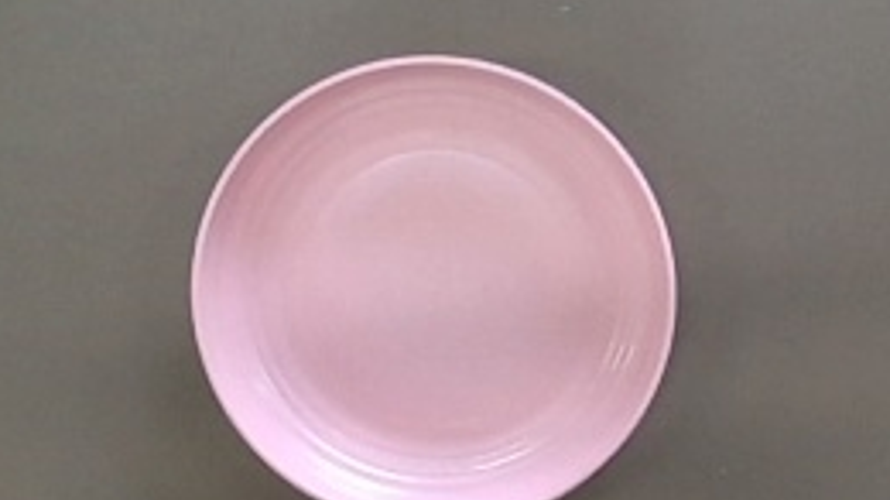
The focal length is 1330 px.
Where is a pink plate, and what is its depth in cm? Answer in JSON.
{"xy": [429, 275], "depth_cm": 56.5}
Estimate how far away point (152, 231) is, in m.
0.566
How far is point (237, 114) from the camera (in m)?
0.559
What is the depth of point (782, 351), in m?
0.570
